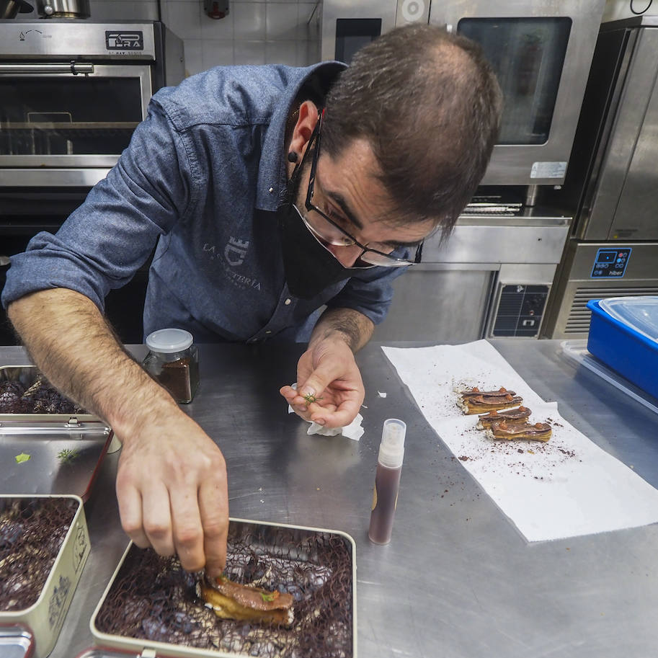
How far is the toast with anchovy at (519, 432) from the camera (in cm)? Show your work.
Edge pixels: (488, 429), (552, 432)
Physical size ~ 14.4 cm
Apparent size = sqrt((552 - 488)**2 + (432 - 429)**2) = 64 px
Focal length ~ 490 px
Depth = focal length * physical size / apparent size = 490 * 14.4 / 64 = 110.2 cm
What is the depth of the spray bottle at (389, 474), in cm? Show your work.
Edge pixels: (396, 418), (377, 544)
Physical size ~ 20.1 cm
Apparent size = sqrt((396 - 377)**2 + (544 - 418)**2) = 127 px
Depth = focal length * physical size / apparent size = 490 * 20.1 / 127 = 77.6 cm
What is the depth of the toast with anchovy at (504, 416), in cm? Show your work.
Edge pixels: (477, 423), (531, 412)
Physical size ~ 13.0 cm
Apparent size = sqrt((531 - 477)**2 + (423 - 412)**2) = 55 px
Depth = focal length * physical size / apparent size = 490 * 13.0 / 55 = 115.8 cm
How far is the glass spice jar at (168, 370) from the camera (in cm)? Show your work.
Edge pixels: (178, 328), (179, 403)
Physical size ~ 17.2 cm
Apparent size = sqrt((179 - 178)**2 + (403 - 328)**2) = 75 px
Depth = focal length * physical size / apparent size = 490 * 17.2 / 75 = 112.4 cm
